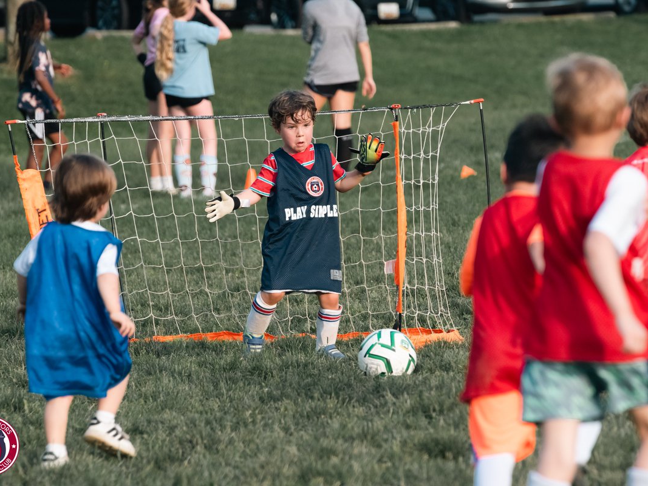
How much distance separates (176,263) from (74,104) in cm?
1678

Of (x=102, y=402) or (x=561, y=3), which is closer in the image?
(x=102, y=402)

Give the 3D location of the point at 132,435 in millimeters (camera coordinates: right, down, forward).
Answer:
(-822, 826, 7933)

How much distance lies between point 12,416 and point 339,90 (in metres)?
11.2

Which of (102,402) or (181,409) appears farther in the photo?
(181,409)

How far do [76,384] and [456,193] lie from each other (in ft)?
38.2

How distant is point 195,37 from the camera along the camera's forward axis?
1876 cm

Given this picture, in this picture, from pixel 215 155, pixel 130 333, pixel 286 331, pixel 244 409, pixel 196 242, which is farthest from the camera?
pixel 215 155

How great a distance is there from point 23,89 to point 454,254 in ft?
22.1

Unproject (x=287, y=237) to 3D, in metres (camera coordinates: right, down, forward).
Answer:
(-0.19, -0.03, 9.88)

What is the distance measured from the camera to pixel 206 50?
61.9 ft

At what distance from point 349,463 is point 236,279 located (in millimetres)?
6544

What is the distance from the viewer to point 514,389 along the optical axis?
5.86 meters

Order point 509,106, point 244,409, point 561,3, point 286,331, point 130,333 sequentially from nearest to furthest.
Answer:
point 130,333
point 244,409
point 286,331
point 509,106
point 561,3

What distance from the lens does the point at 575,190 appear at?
504 cm

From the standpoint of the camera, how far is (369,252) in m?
14.4

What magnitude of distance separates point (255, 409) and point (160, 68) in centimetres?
1045

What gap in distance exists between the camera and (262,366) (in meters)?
9.63

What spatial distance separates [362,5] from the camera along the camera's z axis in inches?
1714

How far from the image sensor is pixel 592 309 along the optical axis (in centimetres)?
503

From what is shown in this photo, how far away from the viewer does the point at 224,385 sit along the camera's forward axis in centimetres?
906

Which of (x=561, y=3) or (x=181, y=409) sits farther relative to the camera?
(x=561, y=3)

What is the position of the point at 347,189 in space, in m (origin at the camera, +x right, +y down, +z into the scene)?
(0.13, -0.30, 10.22)
